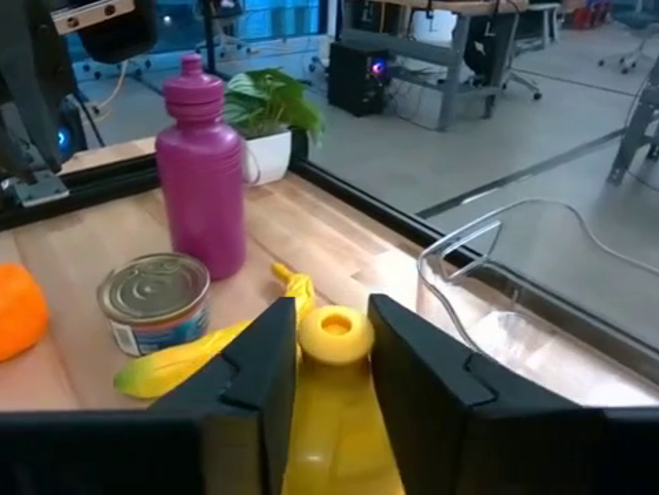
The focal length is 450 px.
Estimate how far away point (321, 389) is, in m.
0.099
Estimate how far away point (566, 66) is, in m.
4.447
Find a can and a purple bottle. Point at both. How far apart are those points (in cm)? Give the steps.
Can: pixel (155, 289), depth ≈ 35.1 cm
Purple bottle: pixel (198, 146), depth ≈ 35.9 cm
Difference in the image plane ≈ 11.8 cm
Depth difference = 35.9 - 35.1 = 0.8 cm
Total distance = √(difference in the image plane² + depth difference²) = √(11.8² + 0.8²) = 11.8 cm
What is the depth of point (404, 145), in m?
3.017
